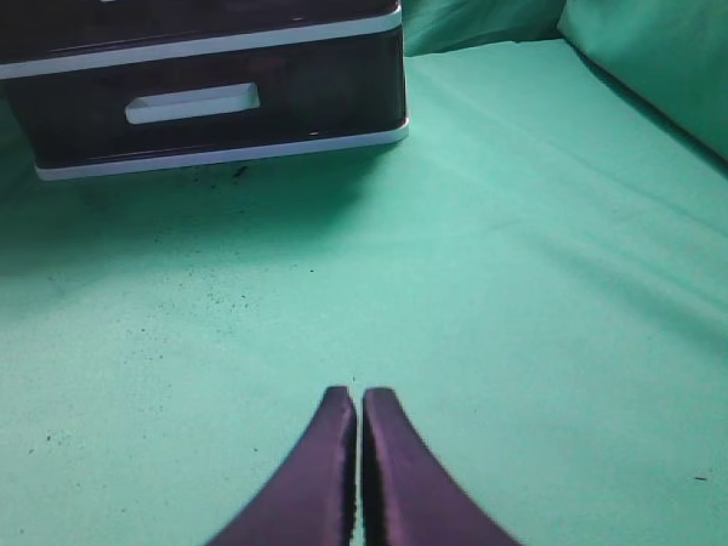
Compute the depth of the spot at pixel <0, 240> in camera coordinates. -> approx. 451 mm
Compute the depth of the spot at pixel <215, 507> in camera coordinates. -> approx. 255 mm
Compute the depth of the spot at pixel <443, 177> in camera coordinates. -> approx. 440 mm
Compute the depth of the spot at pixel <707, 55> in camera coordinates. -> approx. 414 mm
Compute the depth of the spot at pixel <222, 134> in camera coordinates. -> approx. 486 mm
